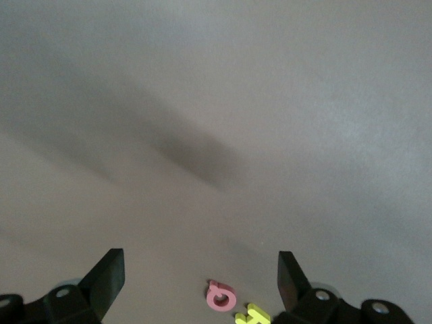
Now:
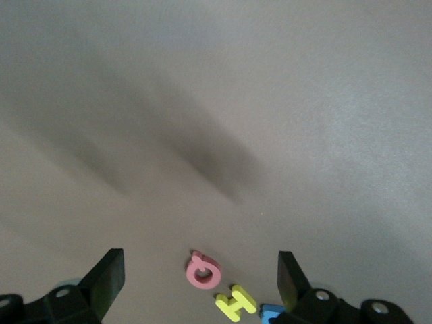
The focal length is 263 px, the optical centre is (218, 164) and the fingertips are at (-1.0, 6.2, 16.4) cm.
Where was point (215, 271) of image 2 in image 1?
[230, 295]
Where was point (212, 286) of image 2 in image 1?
[230, 308]
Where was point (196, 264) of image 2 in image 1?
[213, 292]
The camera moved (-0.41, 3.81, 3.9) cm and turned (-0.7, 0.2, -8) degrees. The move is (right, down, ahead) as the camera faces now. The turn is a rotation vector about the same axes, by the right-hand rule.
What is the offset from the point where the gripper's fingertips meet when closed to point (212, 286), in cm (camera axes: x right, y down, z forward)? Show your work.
Match in image 1: (230, 308)
Lens distortion: small
Corrected for the turn = (230, 308) rotated by (0.7, -0.2, 8) degrees = (209, 304)
Parallax in y = 304 - 286 = 18 px
Pixels from centre = 304 - 164 = 140 px
Depth = (focal length × move down - pixels from centre × move ahead) / parallax = (263 × 3.81 - 140 × 3.9) / 18 = (1002.03 - 546) / 18 = 456.03 / 18 = 25.3 cm
Right of the camera = (x - centre x) × depth / focal length = (212 - 218) × 25.3 / 263 = -0.6 cm
Down from the camera = (y - centre y) × depth / focal length = (286 - 164) × 25.3 / 263 = 11.7 cm
From the fingertips = (right, down, depth) - fingertips = (-0.6, 11.7, 25.3) - (-1.0, 6.2, 16.4) = (0.4, 5.5, 8.9) cm
Between the fingers? no
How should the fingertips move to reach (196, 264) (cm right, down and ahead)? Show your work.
Match in image 1: (213, 292)
Lens distortion: small
Corrected for the turn = (213, 292) rotated by (0.7, -0.2, 8) degrees = (195, 286)
Parallax in y = 286 - 264 = 22 px
Pixels from centre = 286 - 164 = 122 px
Depth = (focal length × move down - pixels from centre × move ahead) / parallax = (263 × 3.81 - 122 × 3.9) / 22 = (1002.03 - 475.8) / 22 = 526.23 / 22 = 23.9 cm
Right of the camera = (x - centre x) × depth / focal length = (196 - 218) × 23.9 / 263 = -2.0 cm
Down from the camera = (y - centre y) × depth / focal length = (264 - 164) × 23.9 / 263 = 9.1 cm
From the fingertips = (right, down, depth) - fingertips = (-2.0, 9.1, 23.9) - (-1.0, 6.2, 16.4) = (-1.0, 2.9, 7.5) cm
Between the fingers? no
